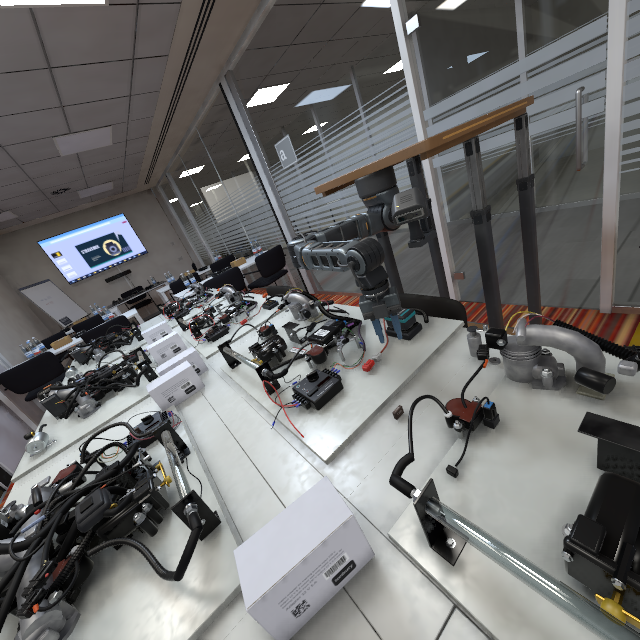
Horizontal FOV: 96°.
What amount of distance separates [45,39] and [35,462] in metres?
2.587

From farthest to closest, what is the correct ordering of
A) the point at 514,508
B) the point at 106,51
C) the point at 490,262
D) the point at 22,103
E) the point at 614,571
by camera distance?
the point at 22,103 → the point at 106,51 → the point at 490,262 → the point at 514,508 → the point at 614,571

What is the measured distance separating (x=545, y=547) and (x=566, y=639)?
0.292 ft

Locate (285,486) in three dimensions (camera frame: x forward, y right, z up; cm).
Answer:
(63.1, -7.6, -36.8)

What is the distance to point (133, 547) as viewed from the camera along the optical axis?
57.1cm

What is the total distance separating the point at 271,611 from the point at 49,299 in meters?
7.521

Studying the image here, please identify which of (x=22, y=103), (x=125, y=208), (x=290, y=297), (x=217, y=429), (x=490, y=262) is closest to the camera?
(x=217, y=429)

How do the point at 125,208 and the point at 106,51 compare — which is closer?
the point at 106,51

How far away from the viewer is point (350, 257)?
64.7 centimetres

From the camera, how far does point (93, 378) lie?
1489 mm

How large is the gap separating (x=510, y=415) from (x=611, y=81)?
171.5 centimetres

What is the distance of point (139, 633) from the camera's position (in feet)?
1.547

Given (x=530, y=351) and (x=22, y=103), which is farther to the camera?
(x=22, y=103)

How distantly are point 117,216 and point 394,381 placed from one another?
26.016 ft

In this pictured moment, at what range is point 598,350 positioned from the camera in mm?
511

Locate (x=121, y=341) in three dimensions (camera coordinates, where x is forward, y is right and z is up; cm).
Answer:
(230.1, -159.8, -17.3)

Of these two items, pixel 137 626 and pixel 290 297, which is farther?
pixel 290 297

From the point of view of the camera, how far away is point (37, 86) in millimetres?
2230

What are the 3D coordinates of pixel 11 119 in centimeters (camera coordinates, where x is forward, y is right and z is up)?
(247.8, -267.6, 173.9)

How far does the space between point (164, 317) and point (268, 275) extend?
1.389 meters

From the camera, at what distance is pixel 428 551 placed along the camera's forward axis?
426mm

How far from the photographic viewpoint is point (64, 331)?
477.6 cm

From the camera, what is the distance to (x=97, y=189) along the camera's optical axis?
529.2cm
